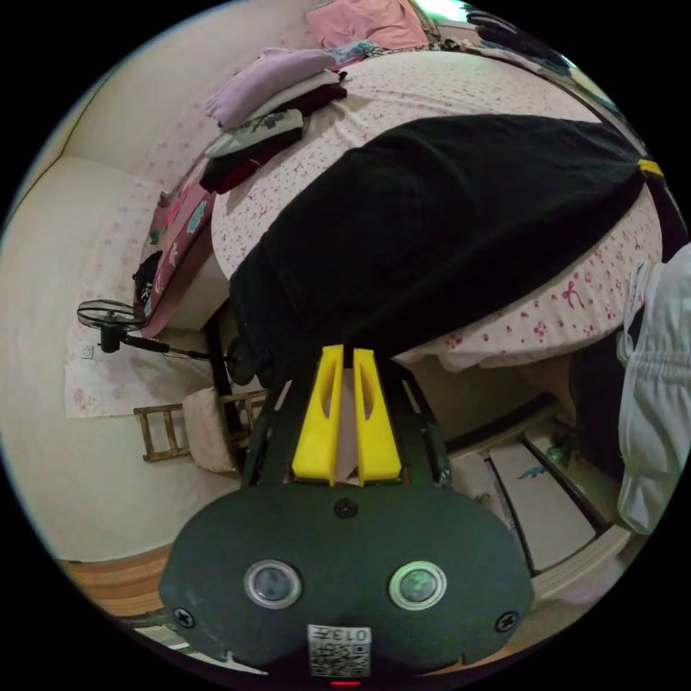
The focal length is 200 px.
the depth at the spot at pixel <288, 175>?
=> The spot at pixel <288, 175> appears at a camera distance of 32.5 centimetres.
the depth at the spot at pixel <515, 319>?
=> The spot at pixel <515, 319> appears at a camera distance of 16.3 centimetres.
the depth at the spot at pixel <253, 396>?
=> The spot at pixel <253, 396> appears at a camera distance of 124.0 centimetres.
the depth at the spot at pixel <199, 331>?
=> The spot at pixel <199, 331> appears at a camera distance of 150.5 centimetres.
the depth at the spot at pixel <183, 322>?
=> The spot at pixel <183, 322> appears at a camera distance of 126.0 centimetres.
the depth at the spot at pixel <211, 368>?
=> The spot at pixel <211, 368> appears at a camera distance of 157.2 centimetres.
